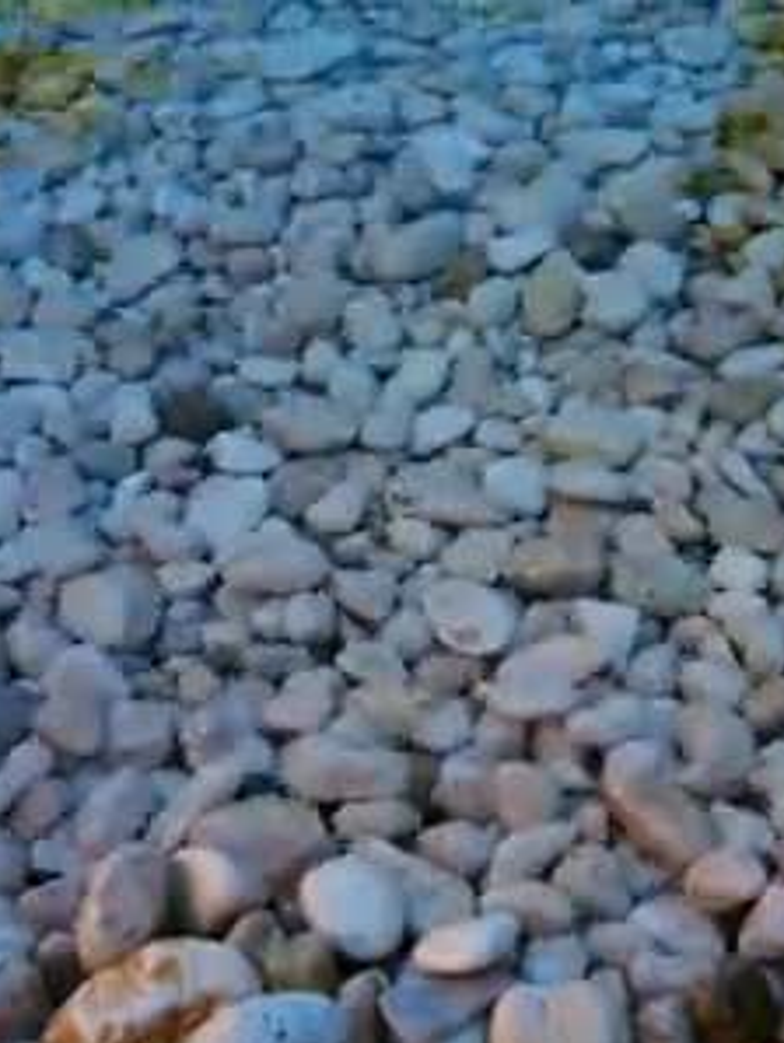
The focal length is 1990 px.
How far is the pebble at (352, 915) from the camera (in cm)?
91.1
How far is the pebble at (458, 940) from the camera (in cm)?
88.5
